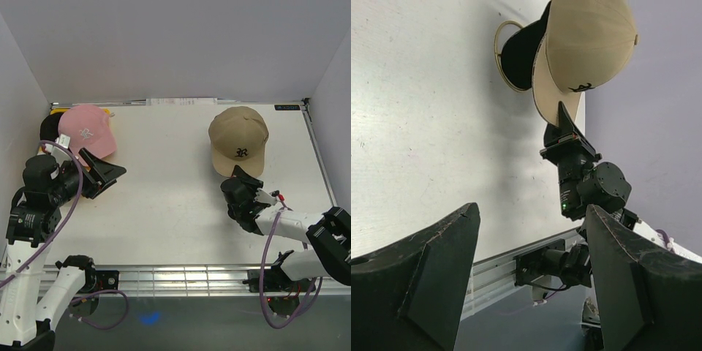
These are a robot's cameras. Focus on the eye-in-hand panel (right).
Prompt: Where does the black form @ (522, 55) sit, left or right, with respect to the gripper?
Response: Left

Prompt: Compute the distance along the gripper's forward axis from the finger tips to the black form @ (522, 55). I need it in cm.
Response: About 42.0 cm

